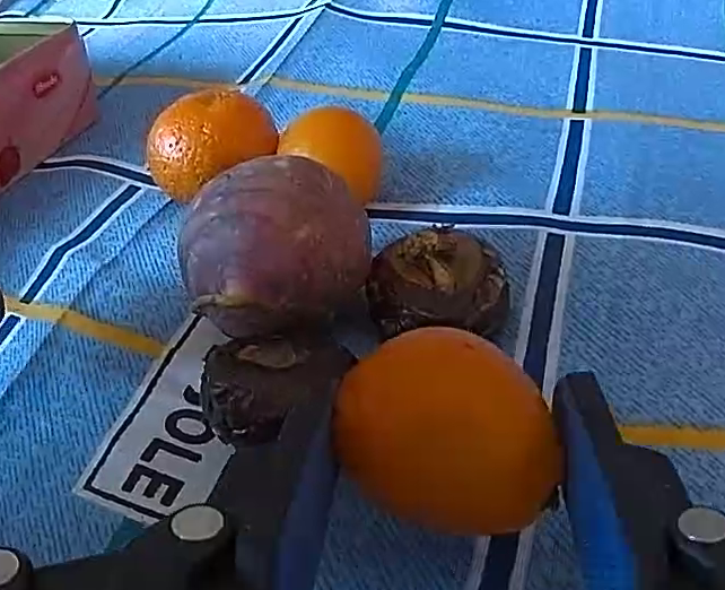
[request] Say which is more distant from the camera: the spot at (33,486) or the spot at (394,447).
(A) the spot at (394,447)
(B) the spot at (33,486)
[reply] (B)
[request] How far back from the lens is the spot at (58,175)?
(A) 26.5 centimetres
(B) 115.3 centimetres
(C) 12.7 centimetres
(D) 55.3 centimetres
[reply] (A)
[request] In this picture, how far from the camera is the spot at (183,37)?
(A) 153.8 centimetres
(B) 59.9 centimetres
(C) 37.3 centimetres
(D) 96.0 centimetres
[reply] (C)
